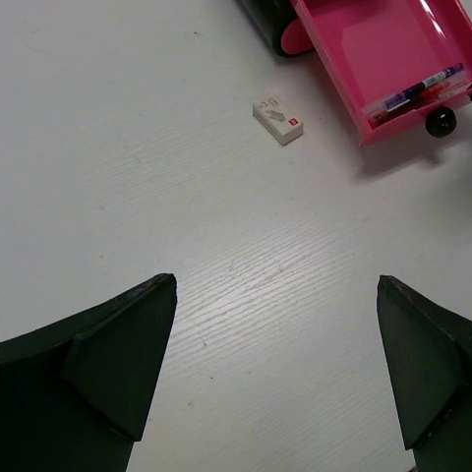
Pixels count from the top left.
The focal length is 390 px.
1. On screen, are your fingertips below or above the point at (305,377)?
above
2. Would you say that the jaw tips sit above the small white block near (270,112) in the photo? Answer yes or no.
no
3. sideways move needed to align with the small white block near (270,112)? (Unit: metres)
left by 0.016m
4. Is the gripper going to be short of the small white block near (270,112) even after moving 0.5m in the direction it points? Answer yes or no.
no
